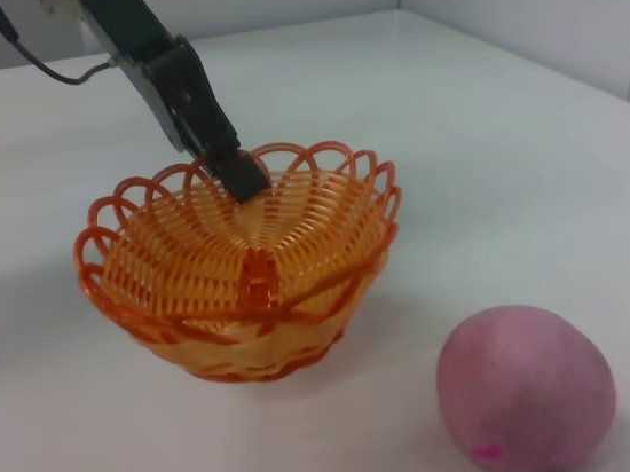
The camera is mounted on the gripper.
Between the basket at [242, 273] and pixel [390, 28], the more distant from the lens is pixel [390, 28].
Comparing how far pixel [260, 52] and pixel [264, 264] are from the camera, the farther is pixel [260, 52].
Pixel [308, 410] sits 29.8 cm from the camera.
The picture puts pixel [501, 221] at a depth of 42.6 cm.
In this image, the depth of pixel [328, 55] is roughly 73.5 cm.
